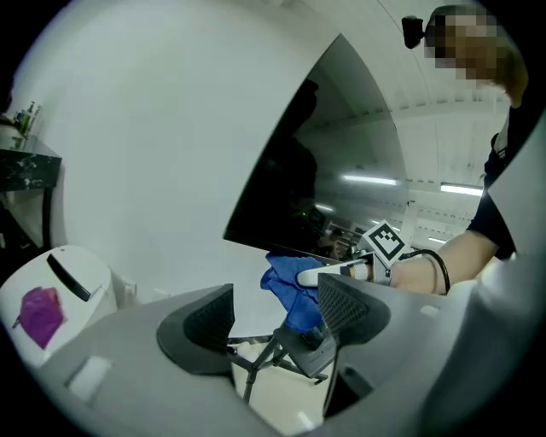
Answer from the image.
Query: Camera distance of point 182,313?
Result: 5.0 centimetres
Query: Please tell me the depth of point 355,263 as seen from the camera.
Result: 17.1 centimetres
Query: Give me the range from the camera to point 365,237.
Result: 18.5 centimetres
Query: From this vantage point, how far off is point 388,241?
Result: 16.9 centimetres
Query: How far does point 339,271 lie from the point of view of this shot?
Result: 16.6 centimetres
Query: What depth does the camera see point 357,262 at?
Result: 17.2 centimetres
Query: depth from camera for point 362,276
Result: 16.1 centimetres
